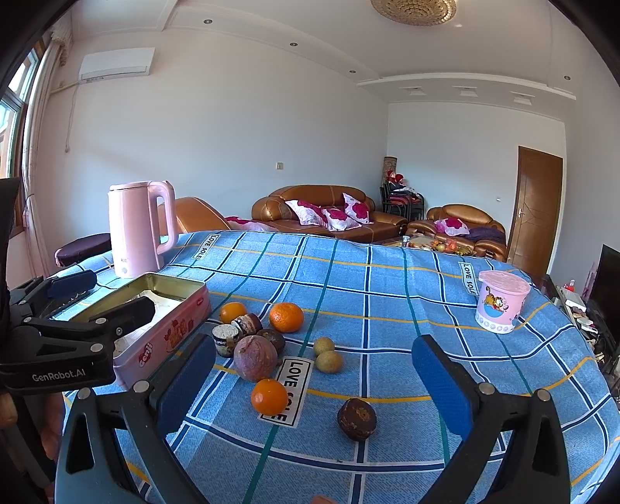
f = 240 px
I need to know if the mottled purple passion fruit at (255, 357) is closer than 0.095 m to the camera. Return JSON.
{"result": false}
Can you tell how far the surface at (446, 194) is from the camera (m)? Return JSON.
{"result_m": 3.6}
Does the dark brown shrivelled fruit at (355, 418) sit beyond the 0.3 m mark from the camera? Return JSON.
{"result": false}
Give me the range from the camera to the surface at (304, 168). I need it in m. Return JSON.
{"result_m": 3.0}
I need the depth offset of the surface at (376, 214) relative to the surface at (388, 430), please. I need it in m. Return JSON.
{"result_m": 3.3}
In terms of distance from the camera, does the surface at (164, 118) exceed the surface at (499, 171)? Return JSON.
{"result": false}
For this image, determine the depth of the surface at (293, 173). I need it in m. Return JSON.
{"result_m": 3.0}
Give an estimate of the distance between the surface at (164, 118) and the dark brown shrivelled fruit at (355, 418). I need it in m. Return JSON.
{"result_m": 2.7}
